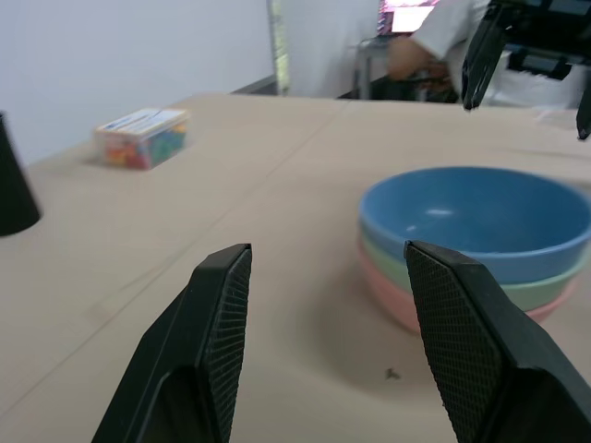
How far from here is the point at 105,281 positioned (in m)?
0.338

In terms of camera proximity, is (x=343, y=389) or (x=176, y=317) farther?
(x=343, y=389)

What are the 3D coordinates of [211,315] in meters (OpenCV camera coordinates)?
(-0.016, 0.017, 0.066)

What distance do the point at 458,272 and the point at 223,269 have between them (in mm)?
48

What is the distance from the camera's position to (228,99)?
0.853 meters

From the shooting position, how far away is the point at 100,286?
1.089 feet

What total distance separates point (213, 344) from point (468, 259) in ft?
0.183

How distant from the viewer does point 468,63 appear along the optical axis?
0.858 feet

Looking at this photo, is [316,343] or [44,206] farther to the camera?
[44,206]

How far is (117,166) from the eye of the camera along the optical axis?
1.859 ft

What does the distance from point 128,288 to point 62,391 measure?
100mm

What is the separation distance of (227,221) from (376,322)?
0.211 metres

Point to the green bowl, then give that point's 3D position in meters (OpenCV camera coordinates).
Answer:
[517, 292], at (0.117, 0.037, 0.193)

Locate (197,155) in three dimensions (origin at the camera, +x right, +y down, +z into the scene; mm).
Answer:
(-159, -107, 576)

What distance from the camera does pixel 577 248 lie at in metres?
0.192

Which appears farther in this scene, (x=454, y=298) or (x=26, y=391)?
(x=26, y=391)

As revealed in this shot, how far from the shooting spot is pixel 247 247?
9.8 cm

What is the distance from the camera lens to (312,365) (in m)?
0.242
